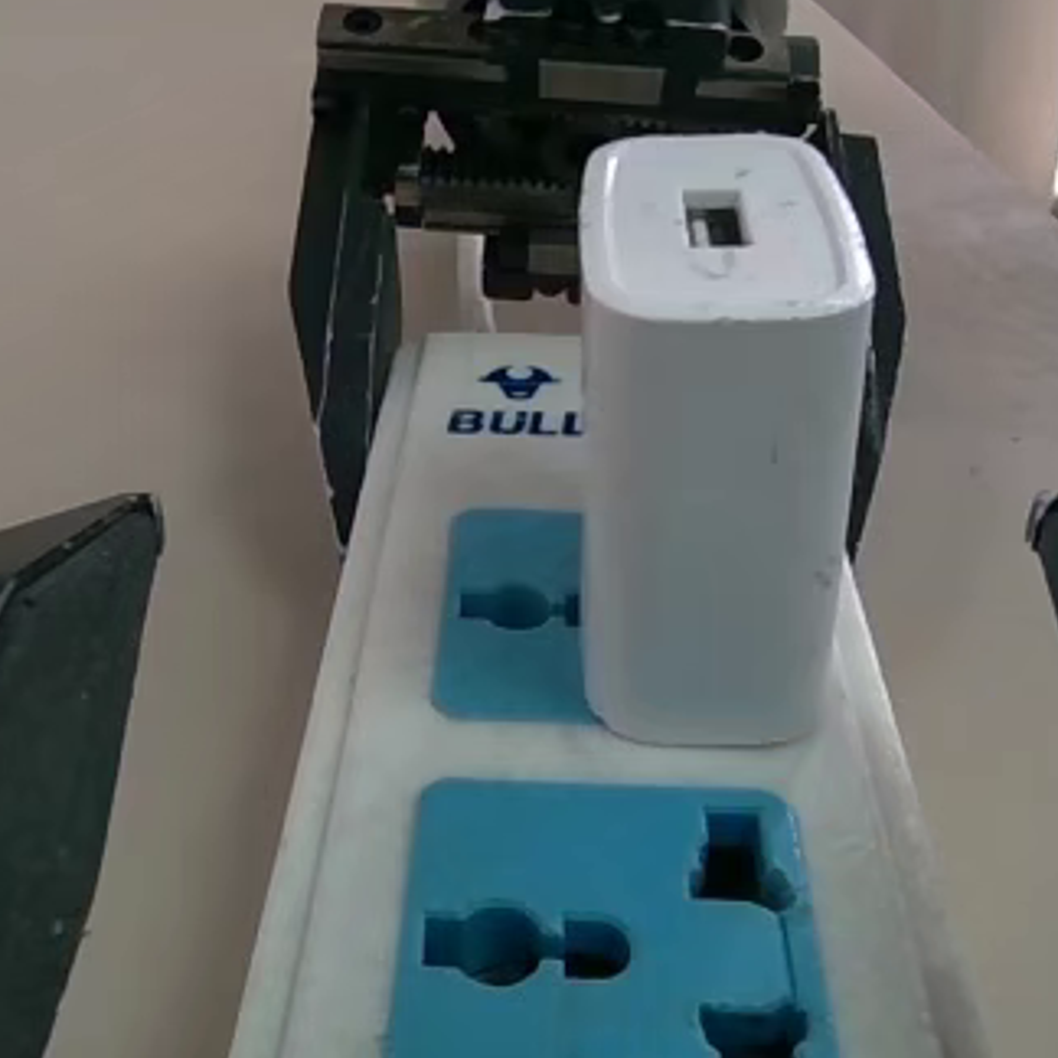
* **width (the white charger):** 24 mm
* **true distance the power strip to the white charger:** 47 mm
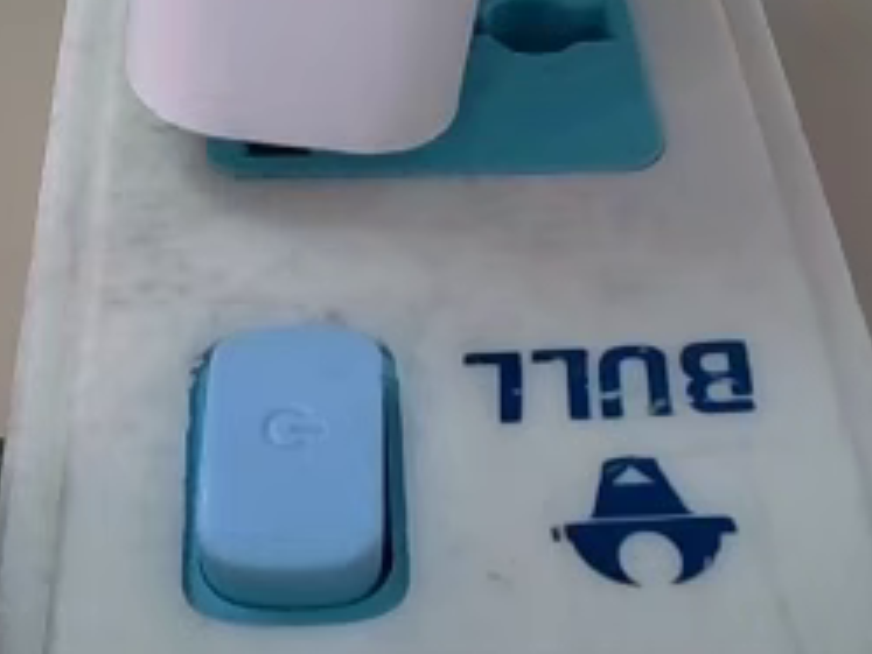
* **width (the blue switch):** 11 mm
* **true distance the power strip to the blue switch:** 11 mm
